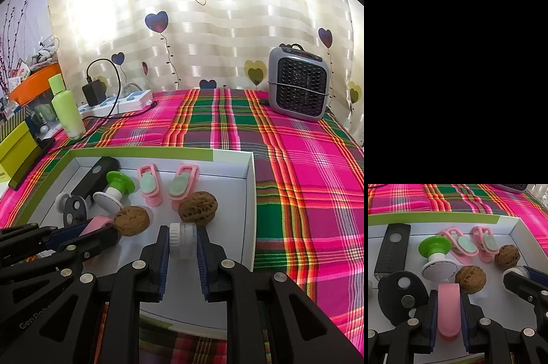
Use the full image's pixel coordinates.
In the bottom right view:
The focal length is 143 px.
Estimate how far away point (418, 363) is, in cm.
9.0
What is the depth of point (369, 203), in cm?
20.2
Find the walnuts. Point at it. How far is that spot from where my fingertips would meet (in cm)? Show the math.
Where the fingertips would meet: pixel (447, 295), depth: about 13.1 cm
Walnuts: pixel (470, 278), depth: about 12.2 cm
Ahead = object depth - fingertip depth = 12.2 - 13.1 = -0.9 cm
Right of the fingertips: about 2.0 cm
Down from the fingertips: about -1.7 cm
Total distance = sqrt(ahead^2 + right^2 + down^2) = sqrt((-0.9)^2 + 2.0^2 + (-1.7)^2) = 2.8 cm
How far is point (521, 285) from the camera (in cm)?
11.2
